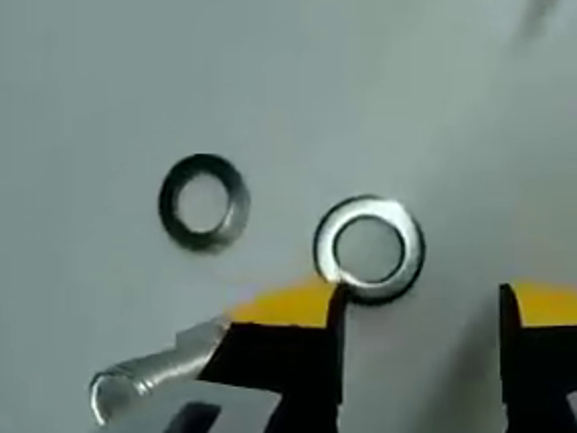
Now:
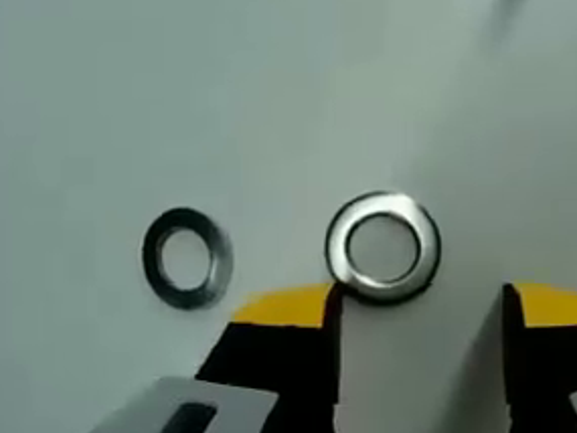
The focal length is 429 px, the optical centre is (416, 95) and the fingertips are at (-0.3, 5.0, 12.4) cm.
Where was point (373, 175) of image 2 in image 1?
[380, 172]
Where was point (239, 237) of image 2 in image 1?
[255, 191]
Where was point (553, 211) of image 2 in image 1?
[553, 215]
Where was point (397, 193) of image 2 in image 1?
[389, 200]
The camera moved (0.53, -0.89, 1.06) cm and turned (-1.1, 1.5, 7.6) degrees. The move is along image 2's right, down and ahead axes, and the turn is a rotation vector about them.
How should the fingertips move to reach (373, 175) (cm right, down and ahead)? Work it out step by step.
Same point in image 1: (380, 172)
Lens distortion: small
Corrected for the turn = (380, 172) rotated by (1.1, -1.5, -7.6) degrees = (379, 169)
Parallax in x = 379 - 373 = 6 px, too small to triangulate
Depth: about 14.3 cm
Right of the camera = (x - centre x) * depth / focal length = (373 - 416) * 14.3 / 429 = -1.4 cm
Down from the camera = (y - centre y) * depth / focal length = (175 - 95) * 14.3 / 429 = 2.7 cm
From the fingertips = (right, down, depth) - fingertips = (-1.4, 2.7, 14.3) - (-0.3, 5.0, 12.4) = (-1.1, -2.3, 1.9) cm
If I closed now, would that point be between the fingertips? no
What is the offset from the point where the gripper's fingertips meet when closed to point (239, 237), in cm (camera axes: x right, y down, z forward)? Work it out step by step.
Same point in image 1: (255, 191)
Lens distortion: too large to triangulate
Depth: about 13.2 cm
Right of the camera: about -6.0 cm
Down from the camera: about 4.8 cm
From the fingertips = (right, down, depth) - fingertips = (-6.0, 4.8, 13.2) - (-0.3, 5.0, 12.4) = (-5.7, -0.2, 0.8) cm
If I closed now, would that point be between the fingertips? no
